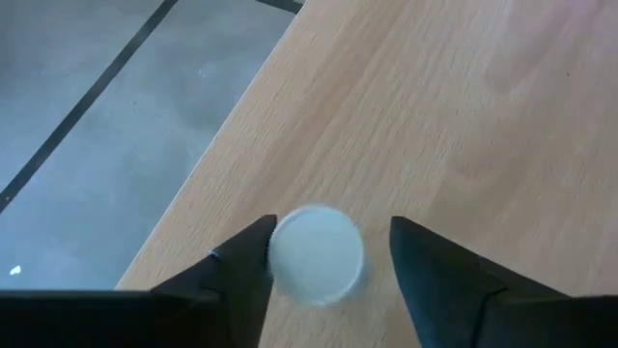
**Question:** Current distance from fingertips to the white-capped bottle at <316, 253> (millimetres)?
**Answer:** 30 mm

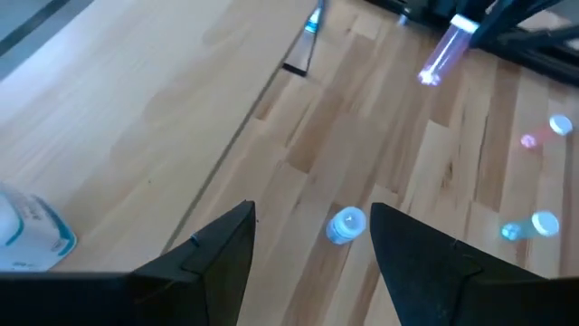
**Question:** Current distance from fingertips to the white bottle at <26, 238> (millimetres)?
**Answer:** 162 mm

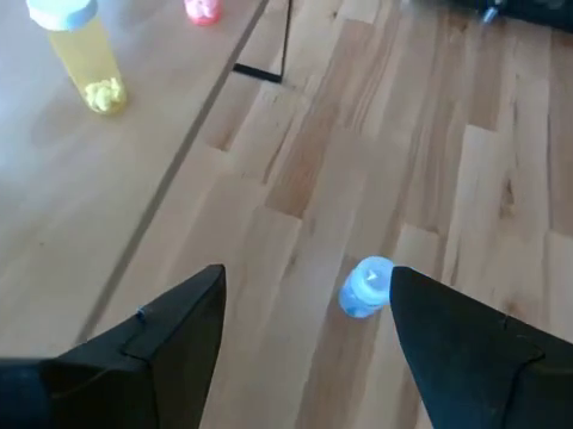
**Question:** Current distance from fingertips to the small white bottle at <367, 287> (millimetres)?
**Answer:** 169 mm

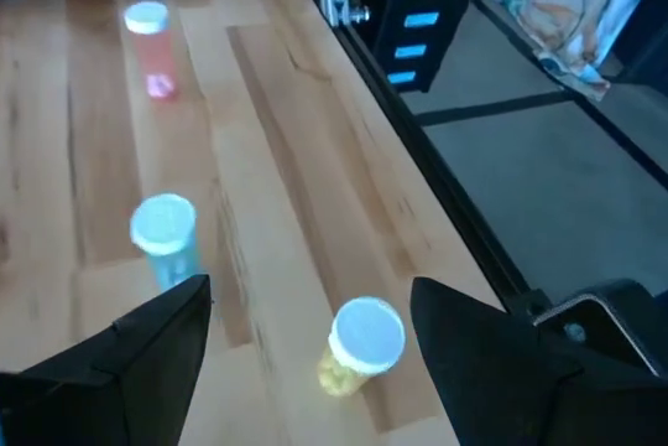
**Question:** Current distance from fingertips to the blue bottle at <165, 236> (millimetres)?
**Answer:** 83 mm

